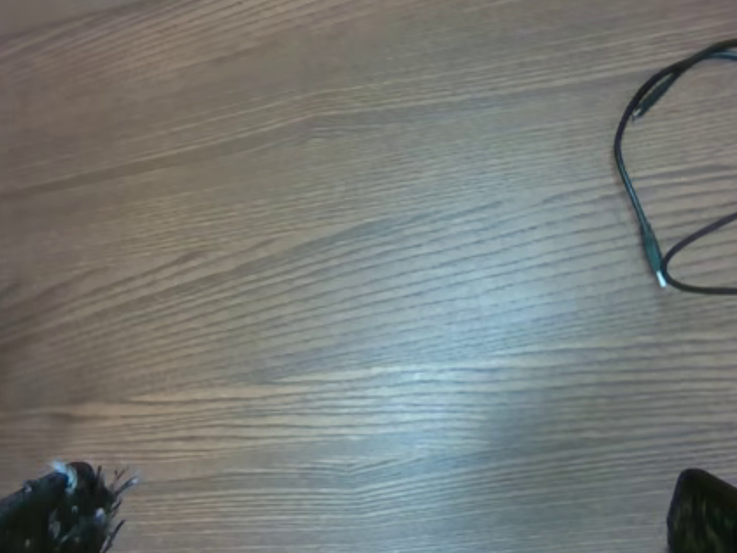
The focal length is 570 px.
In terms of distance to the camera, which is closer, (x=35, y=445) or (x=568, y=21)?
(x=568, y=21)

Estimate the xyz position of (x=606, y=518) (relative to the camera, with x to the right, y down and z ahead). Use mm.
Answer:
(173, 176, 399)

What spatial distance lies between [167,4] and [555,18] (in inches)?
14.25

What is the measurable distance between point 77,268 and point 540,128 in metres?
0.428

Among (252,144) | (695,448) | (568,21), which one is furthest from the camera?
(252,144)

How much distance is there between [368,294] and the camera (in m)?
0.465

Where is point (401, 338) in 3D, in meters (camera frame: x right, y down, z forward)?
(0.027, 0.050, 0.454)

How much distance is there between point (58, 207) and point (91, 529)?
0.535 metres

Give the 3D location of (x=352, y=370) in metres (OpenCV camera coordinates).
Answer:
(-0.012, 0.076, 0.459)

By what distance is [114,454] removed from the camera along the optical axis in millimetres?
497

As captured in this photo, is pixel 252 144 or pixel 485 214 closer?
pixel 485 214

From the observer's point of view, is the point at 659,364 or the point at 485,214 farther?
the point at 485,214

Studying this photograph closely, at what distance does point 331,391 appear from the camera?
46.1 cm

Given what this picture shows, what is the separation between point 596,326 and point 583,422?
0.237 ft

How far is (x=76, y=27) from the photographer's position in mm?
577

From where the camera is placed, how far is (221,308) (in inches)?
19.45

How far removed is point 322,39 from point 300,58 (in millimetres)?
26

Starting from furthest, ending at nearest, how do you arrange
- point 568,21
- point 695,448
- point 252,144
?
point 252,144 > point 568,21 > point 695,448

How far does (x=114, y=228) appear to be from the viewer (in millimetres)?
532

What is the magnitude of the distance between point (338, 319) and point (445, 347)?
90mm

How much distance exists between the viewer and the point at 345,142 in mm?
490

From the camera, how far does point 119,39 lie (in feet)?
1.846

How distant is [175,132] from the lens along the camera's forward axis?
532mm
